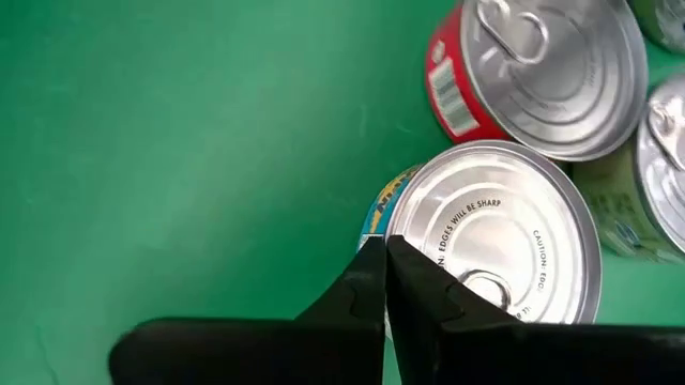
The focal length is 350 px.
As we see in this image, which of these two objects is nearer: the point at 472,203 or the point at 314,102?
the point at 472,203

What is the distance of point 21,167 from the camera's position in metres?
0.110

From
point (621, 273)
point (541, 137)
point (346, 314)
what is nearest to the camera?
point (346, 314)

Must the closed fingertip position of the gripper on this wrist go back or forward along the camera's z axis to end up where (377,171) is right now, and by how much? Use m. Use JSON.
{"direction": "forward", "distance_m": 0.032}

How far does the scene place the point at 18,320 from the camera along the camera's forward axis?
0.106 m

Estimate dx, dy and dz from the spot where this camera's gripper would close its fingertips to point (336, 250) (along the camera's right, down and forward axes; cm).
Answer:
(-1.3, 0.2, 2.4)

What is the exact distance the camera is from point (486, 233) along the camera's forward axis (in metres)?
0.118

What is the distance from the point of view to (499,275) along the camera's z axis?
0.390 ft

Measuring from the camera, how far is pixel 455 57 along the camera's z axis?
132 mm

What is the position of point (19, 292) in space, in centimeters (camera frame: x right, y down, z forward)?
(-10.1, 3.0, 10.7)

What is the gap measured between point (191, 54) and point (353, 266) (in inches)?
3.99

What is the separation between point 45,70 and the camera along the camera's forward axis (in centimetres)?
11.5

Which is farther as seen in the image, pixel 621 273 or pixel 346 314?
pixel 621 273

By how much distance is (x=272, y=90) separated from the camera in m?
0.134

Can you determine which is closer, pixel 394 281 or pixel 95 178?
pixel 394 281

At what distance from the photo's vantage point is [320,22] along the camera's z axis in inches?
5.61

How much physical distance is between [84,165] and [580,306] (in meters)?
0.178

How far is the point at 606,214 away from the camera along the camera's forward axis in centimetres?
15.5

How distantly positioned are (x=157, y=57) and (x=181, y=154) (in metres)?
0.037

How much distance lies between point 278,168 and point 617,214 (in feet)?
0.482

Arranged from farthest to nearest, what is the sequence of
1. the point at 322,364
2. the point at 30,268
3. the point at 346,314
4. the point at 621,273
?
the point at 621,273, the point at 30,268, the point at 346,314, the point at 322,364

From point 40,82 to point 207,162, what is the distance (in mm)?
58

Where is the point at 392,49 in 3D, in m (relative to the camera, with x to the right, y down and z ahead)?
(0.020, -0.063, 0.150)

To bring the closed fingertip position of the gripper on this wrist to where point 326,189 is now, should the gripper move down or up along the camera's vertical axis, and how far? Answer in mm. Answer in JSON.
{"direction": "up", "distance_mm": 21}

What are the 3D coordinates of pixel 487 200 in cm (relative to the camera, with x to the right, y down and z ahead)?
(4.9, 0.2, 11.8)

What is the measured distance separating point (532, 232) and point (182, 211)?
12.3 centimetres

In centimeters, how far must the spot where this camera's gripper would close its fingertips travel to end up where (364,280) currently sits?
3.4
